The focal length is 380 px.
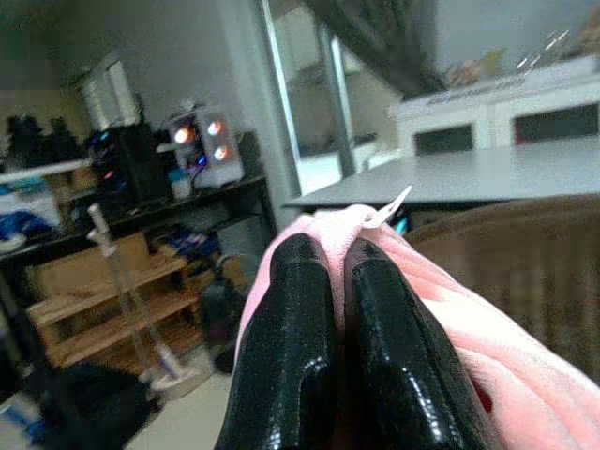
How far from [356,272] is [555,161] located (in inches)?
39.30

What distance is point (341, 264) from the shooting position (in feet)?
0.281

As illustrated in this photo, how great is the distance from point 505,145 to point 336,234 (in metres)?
1.256

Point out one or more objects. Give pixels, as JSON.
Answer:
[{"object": "small white tag", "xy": [397, 203]}]

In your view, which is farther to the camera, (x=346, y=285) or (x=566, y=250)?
(x=566, y=250)

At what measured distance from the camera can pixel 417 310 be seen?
0.216 feet

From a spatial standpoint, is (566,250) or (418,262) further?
(566,250)

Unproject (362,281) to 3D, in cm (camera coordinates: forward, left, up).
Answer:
(7.2, -1.2, -1.1)

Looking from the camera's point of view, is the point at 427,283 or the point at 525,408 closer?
the point at 525,408

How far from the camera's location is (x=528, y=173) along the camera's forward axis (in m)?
0.881

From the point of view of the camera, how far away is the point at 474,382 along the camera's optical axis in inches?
3.09

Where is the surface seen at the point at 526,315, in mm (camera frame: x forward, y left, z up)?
(554, -329, -135)

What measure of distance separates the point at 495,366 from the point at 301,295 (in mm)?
46

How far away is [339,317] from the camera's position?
0.076m

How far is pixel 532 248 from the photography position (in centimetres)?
57.4

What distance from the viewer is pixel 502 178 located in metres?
0.888

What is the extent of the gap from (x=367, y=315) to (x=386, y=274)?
0.011 m

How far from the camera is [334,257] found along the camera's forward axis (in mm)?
88
